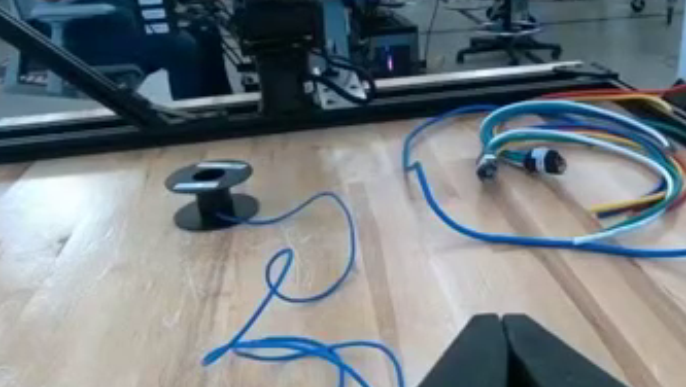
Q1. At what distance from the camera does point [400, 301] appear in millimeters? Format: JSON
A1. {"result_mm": 407}

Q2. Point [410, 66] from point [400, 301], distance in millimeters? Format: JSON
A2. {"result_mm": 2421}

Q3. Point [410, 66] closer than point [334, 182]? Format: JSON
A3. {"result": false}

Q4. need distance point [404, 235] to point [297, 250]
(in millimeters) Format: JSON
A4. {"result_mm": 78}

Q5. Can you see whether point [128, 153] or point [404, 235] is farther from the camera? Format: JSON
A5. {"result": "point [128, 153]"}

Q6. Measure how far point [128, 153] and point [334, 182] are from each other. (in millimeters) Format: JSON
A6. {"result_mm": 249}

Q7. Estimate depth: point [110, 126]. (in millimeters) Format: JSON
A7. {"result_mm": 768}

